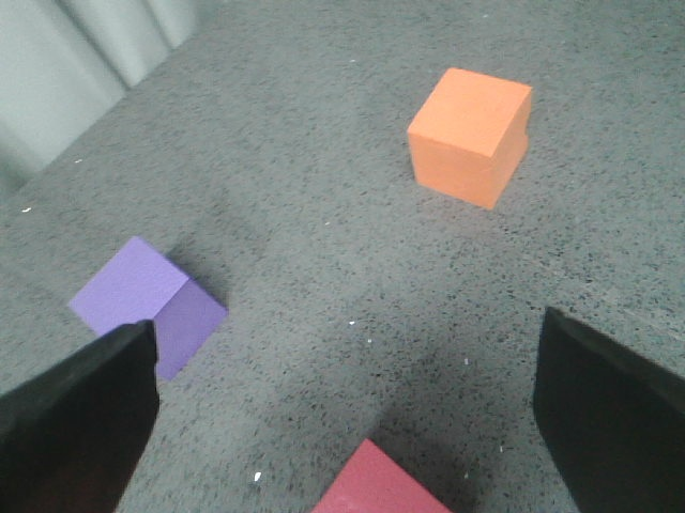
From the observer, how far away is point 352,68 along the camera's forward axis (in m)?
0.470

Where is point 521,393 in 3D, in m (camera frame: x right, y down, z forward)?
(0.104, 0.094, 0.307)

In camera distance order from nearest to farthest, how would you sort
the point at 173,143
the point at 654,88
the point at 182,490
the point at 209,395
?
the point at 182,490 → the point at 209,395 → the point at 654,88 → the point at 173,143

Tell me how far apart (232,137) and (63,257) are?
17.5cm

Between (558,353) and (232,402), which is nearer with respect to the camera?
(558,353)

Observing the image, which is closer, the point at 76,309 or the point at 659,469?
the point at 659,469

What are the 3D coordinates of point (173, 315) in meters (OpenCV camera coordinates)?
(-0.107, 0.053, 0.334)

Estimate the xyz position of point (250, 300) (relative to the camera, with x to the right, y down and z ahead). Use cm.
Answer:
(-6.7, 4.9, 38.0)

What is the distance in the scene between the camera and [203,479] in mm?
327

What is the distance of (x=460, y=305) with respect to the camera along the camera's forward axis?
13.44 inches

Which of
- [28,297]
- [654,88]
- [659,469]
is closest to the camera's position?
[659,469]

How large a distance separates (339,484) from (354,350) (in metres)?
0.102

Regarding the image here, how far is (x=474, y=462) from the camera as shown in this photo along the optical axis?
296mm

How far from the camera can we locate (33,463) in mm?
61

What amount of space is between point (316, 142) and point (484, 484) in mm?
280

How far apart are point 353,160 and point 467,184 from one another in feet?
0.333

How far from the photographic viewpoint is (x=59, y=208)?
475mm

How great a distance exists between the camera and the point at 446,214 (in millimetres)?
376

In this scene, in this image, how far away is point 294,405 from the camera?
33.5cm

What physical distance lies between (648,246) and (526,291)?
79 millimetres

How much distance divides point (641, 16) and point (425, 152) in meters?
0.226

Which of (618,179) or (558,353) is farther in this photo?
(618,179)

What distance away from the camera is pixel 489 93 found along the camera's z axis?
340 millimetres
